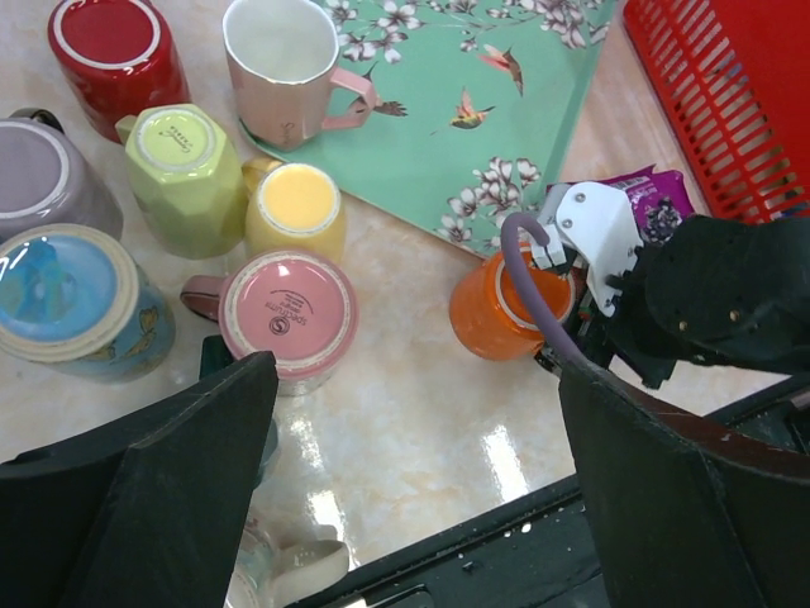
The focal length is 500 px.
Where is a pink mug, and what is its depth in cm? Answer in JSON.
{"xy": [282, 47], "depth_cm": 38.9}
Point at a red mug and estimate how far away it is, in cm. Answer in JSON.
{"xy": [114, 50], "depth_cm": 35.6}
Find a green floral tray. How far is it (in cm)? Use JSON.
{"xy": [482, 81], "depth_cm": 53.2}
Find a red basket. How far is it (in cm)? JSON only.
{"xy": [727, 62], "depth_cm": 49.9}
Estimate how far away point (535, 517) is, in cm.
42.6
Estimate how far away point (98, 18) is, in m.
0.36
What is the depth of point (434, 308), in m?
0.46
